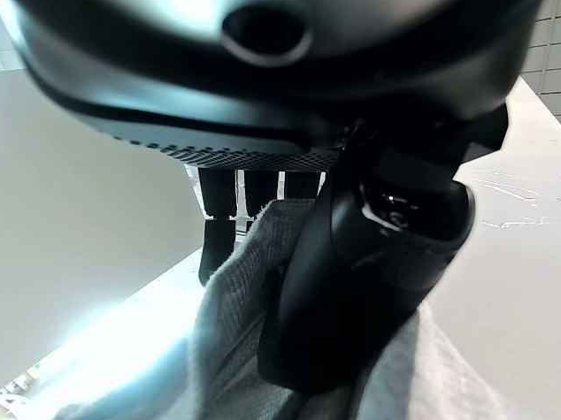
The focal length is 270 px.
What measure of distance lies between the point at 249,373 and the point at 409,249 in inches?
2.38

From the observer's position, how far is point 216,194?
0.13 metres

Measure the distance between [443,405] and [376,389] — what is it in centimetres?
1.4

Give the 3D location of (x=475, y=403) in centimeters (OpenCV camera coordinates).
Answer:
(4.8, 4.8, 6.2)

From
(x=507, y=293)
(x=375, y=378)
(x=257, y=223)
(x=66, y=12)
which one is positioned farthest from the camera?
(x=507, y=293)

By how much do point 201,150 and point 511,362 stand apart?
136 millimetres

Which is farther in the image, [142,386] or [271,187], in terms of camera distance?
[271,187]

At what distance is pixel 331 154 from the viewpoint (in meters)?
0.07

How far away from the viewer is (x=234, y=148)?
69mm

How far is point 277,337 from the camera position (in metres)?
0.07

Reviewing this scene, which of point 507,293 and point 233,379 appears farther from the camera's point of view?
point 507,293

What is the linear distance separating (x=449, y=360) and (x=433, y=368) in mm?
11

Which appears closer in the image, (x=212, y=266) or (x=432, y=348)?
(x=432, y=348)

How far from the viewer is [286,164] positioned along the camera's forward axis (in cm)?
8.4

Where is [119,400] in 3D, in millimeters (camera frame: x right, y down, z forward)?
(-43, 51, 71)

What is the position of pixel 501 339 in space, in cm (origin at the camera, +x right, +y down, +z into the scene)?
(9.3, 5.5, 10.6)

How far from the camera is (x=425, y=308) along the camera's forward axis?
0.07 m

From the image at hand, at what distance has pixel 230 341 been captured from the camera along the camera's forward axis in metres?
0.08

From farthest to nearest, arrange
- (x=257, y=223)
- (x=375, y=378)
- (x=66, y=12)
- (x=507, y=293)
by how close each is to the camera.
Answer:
(x=507, y=293), (x=257, y=223), (x=375, y=378), (x=66, y=12)

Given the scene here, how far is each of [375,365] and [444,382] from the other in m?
0.02

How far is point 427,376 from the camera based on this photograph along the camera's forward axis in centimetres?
5.8

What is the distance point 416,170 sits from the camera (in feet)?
0.18

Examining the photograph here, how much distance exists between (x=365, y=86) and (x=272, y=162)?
40mm
